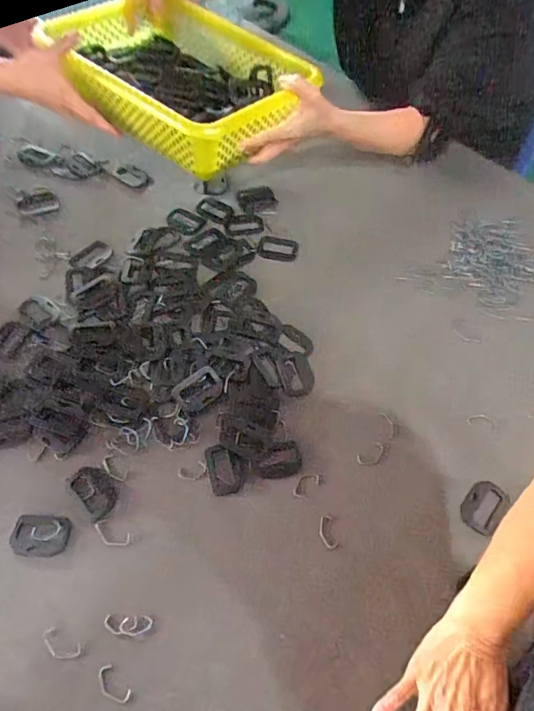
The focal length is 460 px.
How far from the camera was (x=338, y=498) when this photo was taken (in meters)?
0.528

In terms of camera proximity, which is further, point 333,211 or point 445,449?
point 333,211

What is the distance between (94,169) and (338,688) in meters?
0.800

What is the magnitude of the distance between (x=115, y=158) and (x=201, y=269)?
0.268m

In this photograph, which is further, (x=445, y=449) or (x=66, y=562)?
(x=445, y=449)

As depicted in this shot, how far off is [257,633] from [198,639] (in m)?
0.060

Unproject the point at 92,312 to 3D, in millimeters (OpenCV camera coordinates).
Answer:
(-237, -57, 628)

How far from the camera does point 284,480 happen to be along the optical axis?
0.534m

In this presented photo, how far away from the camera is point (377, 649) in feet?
1.466

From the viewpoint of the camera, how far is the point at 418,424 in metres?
0.577

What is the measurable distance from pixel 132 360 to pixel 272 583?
0.320 meters

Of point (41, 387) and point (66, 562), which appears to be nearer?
point (66, 562)

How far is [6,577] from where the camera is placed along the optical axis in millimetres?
472

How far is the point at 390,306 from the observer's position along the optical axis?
667mm

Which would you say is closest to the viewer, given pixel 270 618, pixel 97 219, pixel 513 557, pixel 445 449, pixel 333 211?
pixel 513 557

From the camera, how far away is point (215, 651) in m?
0.452

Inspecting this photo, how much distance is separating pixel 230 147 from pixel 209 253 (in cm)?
15.0

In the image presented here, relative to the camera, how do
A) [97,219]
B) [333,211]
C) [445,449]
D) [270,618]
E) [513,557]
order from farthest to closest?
[333,211] → [97,219] → [445,449] → [270,618] → [513,557]

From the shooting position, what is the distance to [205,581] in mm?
481

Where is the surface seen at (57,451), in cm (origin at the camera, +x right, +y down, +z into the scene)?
(-24.6, 11.4, 53.6)

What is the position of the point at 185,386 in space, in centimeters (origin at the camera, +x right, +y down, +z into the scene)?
(-10.2, 4.0, 57.7)

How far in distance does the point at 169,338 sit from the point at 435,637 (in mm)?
453

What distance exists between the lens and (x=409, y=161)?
0.793m
